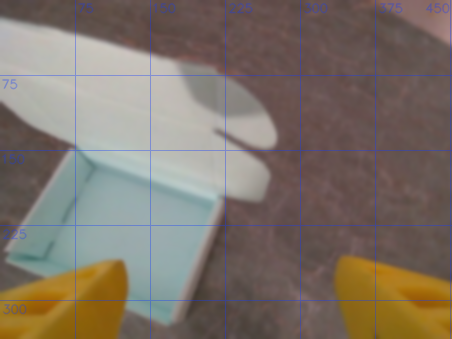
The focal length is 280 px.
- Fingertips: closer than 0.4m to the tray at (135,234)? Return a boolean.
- true
